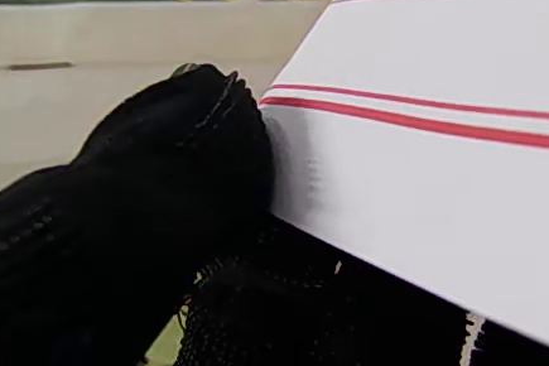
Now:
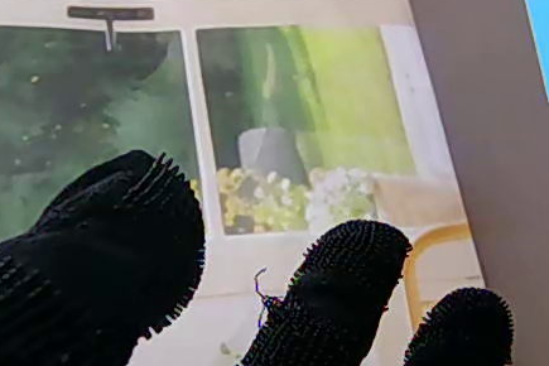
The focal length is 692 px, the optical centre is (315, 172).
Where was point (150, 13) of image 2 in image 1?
out of view
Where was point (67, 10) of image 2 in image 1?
out of view
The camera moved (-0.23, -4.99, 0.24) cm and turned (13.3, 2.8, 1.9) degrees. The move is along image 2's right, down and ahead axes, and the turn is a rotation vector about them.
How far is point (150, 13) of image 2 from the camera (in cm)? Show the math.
Same point in image 1: out of view, so can't triangulate
Depth ≈ 58.3 cm
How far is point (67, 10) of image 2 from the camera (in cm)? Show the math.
Same point in image 1: out of view, so can't triangulate
Depth ≈ 56.4 cm
